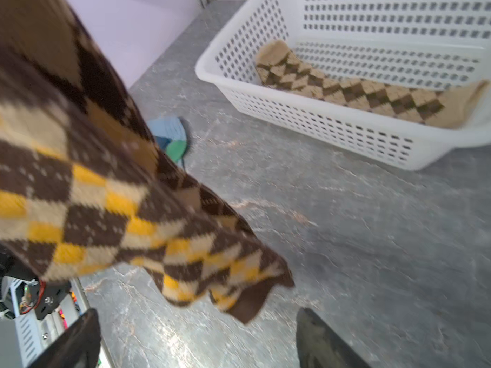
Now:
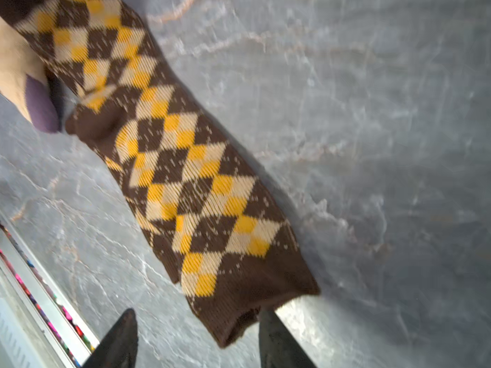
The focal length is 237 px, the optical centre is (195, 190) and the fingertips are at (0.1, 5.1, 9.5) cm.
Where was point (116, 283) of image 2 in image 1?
[161, 360]
